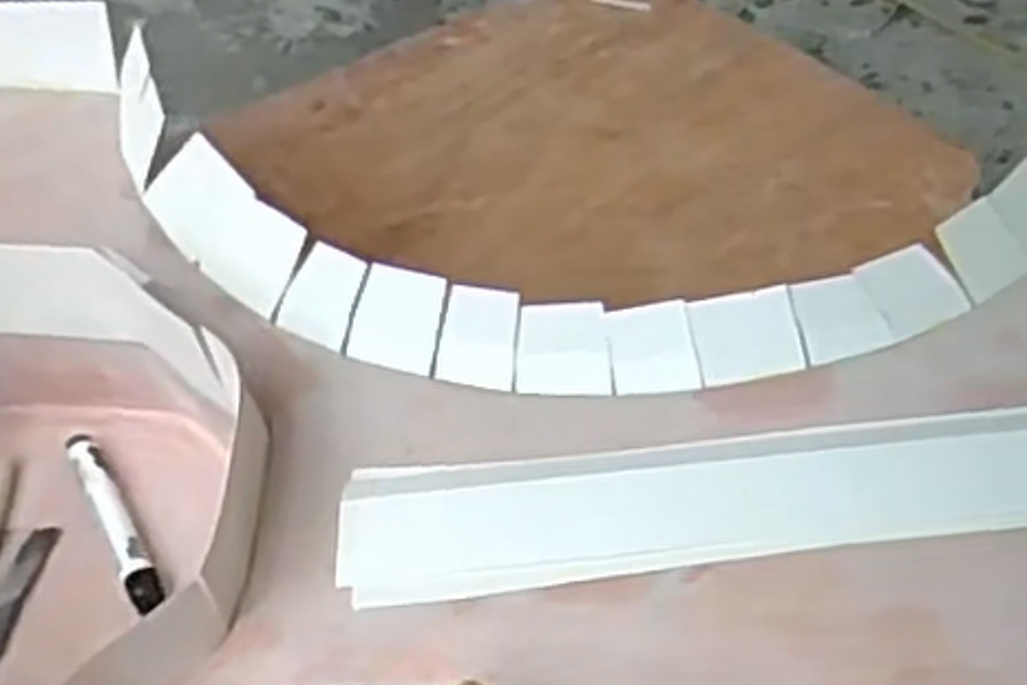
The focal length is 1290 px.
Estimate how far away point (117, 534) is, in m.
0.67
